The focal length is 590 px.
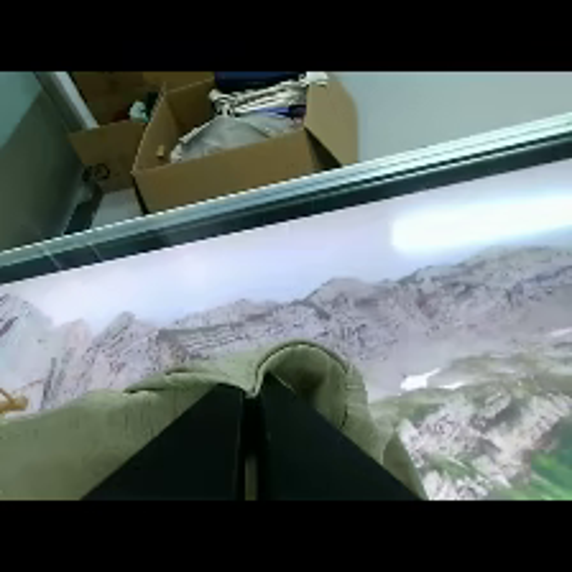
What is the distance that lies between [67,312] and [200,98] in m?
1.13

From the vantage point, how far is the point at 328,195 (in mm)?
1069

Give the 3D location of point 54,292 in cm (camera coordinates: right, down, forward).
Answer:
(-41.9, -5.5, 127.2)

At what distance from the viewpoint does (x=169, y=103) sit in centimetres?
207.5

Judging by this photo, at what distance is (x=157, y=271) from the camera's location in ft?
3.89

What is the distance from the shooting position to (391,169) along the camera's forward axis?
97.9 centimetres

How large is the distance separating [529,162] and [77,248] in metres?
0.95

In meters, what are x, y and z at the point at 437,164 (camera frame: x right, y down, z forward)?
(0.304, -0.245, 0.938)

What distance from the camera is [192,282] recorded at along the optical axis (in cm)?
111.5

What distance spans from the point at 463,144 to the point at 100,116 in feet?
5.63

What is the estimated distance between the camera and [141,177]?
6.064 ft

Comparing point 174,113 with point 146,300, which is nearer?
point 146,300

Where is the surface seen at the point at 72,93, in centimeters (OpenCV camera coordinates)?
(-65.3, -83.8, 218.9)

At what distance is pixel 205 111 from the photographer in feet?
6.75

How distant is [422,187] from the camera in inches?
38.85

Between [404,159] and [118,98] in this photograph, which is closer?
[404,159]

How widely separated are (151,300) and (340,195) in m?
0.41

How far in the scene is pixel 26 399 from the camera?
3.467 feet

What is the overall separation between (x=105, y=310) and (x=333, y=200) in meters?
0.49

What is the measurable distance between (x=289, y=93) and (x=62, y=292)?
0.93m

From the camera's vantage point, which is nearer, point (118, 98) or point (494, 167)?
point (494, 167)
